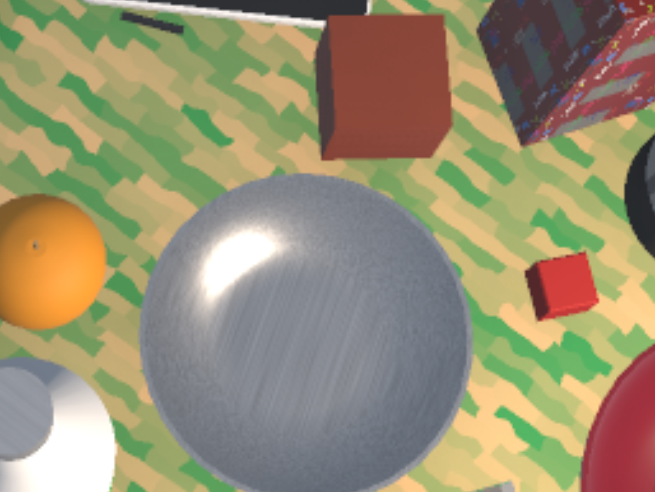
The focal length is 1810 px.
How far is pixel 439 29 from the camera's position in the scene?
36.28 inches

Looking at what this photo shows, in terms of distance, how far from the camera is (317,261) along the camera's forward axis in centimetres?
94.2

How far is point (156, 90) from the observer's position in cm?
95.7

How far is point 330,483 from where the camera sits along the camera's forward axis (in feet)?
2.945

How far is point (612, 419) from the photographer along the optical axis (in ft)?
2.999

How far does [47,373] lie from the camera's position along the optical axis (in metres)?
0.712

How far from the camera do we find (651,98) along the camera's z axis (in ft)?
3.175

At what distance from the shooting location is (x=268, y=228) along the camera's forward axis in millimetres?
933
